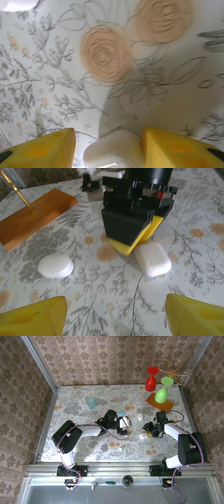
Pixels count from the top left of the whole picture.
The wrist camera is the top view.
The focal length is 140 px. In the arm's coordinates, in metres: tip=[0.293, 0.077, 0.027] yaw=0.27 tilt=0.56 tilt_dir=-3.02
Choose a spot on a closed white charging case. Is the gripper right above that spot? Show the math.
Closed white charging case: at (115, 153)
Going straight down, the gripper lands at: (120, 119)
Gap right in the picture ≈ 0.007 m (measured parallel to the ground, though from here the point appears left of the landing spot)
Gap up in the picture ≈ -0.010 m
Picture right, in the arm's axes = (cos(yaw), sin(yaw)) = (cos(0.27), sin(0.27)) = (0.964, 0.267)
Picture up, in the arm's axes = (-sin(yaw), cos(yaw)) = (-0.267, 0.964)
Move = gap right × picture right + gap up × picture up = 0.007 × (0.964, 0.267) + (-0.010) × (-0.267, 0.964) = (0.009, -0.008) m
New position = tip + move = (0.293, 0.077) + (0.009, -0.008) = (0.302, 0.069) m
Distance to move = √(0.009² + (-0.008)²) = 0.012 m
Lined up (within 0.02 m)? 0.012 < 0.02, so yes
